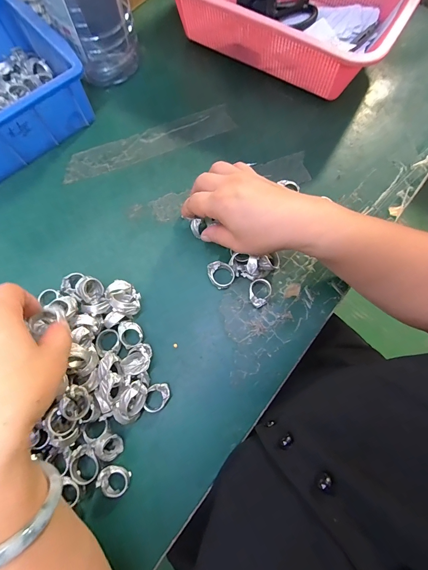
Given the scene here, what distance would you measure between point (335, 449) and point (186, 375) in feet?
0.511

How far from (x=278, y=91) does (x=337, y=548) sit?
475 mm

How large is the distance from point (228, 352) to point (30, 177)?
0.327 meters

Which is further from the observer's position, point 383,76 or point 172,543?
point 383,76

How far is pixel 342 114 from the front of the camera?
15.56 inches

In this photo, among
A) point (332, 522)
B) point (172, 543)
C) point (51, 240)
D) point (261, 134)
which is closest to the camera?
point (332, 522)

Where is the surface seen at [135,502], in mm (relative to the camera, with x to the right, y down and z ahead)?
(-71, 198, 263)

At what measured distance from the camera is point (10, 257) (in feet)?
1.087

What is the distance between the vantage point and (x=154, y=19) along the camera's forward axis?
44.6cm

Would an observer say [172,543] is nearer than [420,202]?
Yes

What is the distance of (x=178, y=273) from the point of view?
1.079ft

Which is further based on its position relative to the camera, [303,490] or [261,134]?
[261,134]

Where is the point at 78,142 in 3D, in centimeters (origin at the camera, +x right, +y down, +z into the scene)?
(-17.6, -18.5, 37.6)

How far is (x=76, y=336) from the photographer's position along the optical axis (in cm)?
27.0

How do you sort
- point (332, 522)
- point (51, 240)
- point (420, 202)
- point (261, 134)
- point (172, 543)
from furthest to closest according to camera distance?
1. point (420, 202)
2. point (261, 134)
3. point (51, 240)
4. point (172, 543)
5. point (332, 522)

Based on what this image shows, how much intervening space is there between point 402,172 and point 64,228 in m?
0.425

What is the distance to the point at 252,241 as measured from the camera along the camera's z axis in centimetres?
25.7

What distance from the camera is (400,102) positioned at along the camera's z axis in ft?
1.326

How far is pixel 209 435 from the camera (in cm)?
28.2

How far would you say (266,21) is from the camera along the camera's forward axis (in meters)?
0.326

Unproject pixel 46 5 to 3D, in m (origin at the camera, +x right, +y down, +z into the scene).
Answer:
(-0.221, -0.367, 0.380)

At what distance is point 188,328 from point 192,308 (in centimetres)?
2.2

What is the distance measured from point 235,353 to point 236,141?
0.887 feet
